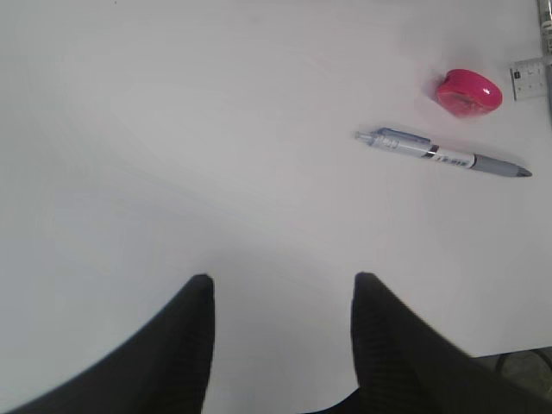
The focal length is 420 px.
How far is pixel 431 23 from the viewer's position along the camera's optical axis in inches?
12.55

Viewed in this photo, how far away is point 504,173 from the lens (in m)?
0.33

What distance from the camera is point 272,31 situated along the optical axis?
29.5 centimetres

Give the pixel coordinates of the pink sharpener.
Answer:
(468, 93)

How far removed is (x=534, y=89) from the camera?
0.33 m

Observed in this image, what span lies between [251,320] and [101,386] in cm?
24.6

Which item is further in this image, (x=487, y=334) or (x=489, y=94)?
(x=487, y=334)

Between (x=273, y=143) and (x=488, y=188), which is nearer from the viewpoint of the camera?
(x=273, y=143)

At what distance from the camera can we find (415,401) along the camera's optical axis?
0.235 ft

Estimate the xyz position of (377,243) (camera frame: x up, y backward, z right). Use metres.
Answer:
(-0.038, -0.322, 0.077)

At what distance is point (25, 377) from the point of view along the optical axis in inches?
10.94

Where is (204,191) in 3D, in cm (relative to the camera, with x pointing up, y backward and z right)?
(0.1, -29.3, -4.9)

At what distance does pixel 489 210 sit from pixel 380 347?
288mm

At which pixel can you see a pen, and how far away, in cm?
(442, 154), 31.8 cm

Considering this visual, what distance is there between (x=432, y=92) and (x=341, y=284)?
16.0cm

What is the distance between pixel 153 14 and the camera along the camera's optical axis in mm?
279

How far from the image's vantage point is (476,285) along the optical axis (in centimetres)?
34.2

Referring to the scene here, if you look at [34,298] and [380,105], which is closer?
[34,298]

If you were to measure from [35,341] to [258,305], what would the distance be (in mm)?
147
